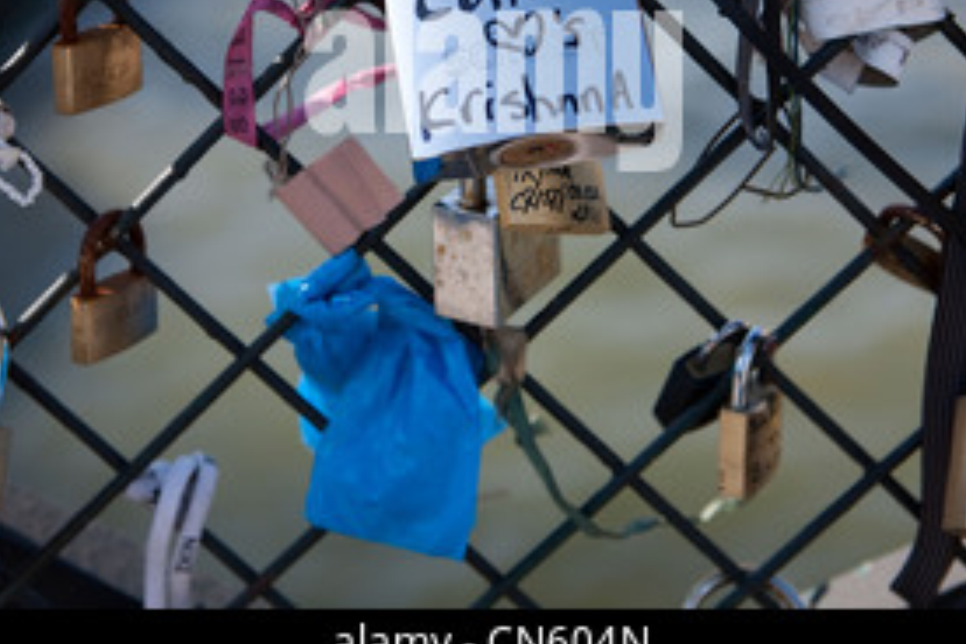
Quick one: is the blue drawstring pouch at (x=386, y=411) under 1.1 inches wide?
Answer:
No.
What's your best estimate of how long the blue drawstring pouch at (x=386, y=411) is, in inches? Round it. Spell it out.
Answer:
Three inches.
Which is farther out, the white ribbon at (x=173, y=526) or the padlock at (x=516, y=29)?
Answer:
The white ribbon.
